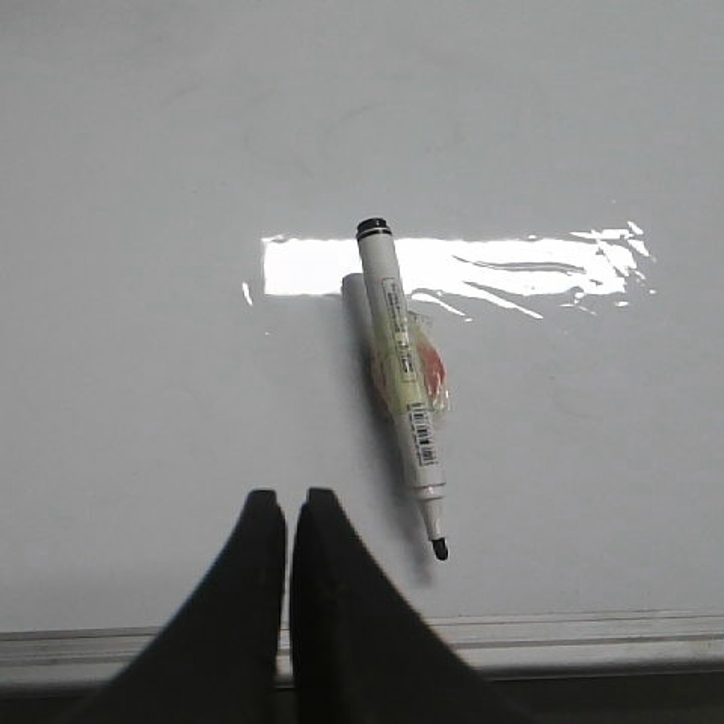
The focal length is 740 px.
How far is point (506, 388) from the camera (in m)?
0.319
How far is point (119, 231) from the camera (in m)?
0.332
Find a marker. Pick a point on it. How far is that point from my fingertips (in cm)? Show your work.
Where the fingertips would meet: at (288, 543), depth ≈ 11.6 cm
Marker: at (398, 358), depth ≈ 29.4 cm
Ahead = object depth − fingertip depth = 29.4 − 11.6 = 17.8 cm
Right of the fingertips ≈ 4.3 cm
Down from the fingertips ≈ -2.3 cm
Total distance = √(ahead² + right² + down²) = √(17.8² + 4.3² + (-2.3)²) = 18.5 cm
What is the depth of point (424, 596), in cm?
28.4
